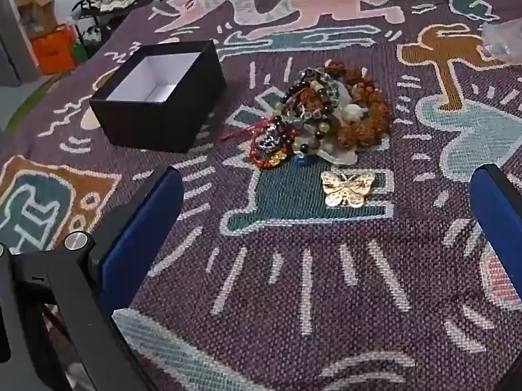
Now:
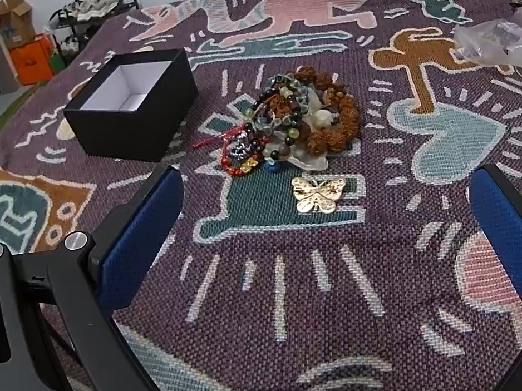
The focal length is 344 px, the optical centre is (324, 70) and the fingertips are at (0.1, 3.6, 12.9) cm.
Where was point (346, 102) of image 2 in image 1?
[376, 96]
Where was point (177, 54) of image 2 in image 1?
[206, 45]
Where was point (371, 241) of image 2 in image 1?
[399, 236]
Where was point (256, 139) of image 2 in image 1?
[285, 132]
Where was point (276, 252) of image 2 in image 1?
[304, 245]
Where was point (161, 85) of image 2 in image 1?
[189, 76]
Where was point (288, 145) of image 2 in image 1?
[318, 139]
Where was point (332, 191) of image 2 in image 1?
[361, 186]
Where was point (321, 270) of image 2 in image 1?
[348, 264]
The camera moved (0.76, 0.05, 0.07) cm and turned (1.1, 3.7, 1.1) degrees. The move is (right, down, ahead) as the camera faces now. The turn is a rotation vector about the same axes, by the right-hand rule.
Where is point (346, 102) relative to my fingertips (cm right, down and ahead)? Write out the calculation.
In image 1: (376, 96)
Lens distortion: small
Without the rotation = (376, 96) rotated by (-1.1, -3.7, -1.1) degrees = (354, 102)
Disparity in x = 354 - 346 = 8 px, too small to triangulate
Depth ≈ 32.0 cm
Right of the camera = (x - centre x) · depth / focal length = (346 - 324) · 32.0 / 344 = 2.0 cm
Down from the camera = (y - centre y) · depth / focal length = (102 - 70) · 32.0 / 344 = 3.0 cm
Offset = (right, down, depth) - fingertips = (2.0, 3.0, 32.0) - (0.1, 3.6, 12.9) = (1.9, -0.6, 19.1) cm
Would closing now pinch that exact spot? no
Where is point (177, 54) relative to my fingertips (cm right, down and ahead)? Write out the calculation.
In image 1: (206, 45)
Lens distortion: small
Without the rotation = (206, 45) rotated by (-1.1, -3.7, -1.1) degrees = (180, 54)
Disparity in x = 180 - 177 = 3 px, too small to triangulate
Depth ≈ 34.1 cm
Right of the camera ≈ -15.6 cm
Down from the camera ≈ -1.7 cm
Offset = (right, down, depth) - fingertips = (-15.6, -1.7, 34.1) - (0.1, 3.6, 12.9) = (-15.7, -5.3, 21.2) cm
Would closing now pinch that exact spot? no
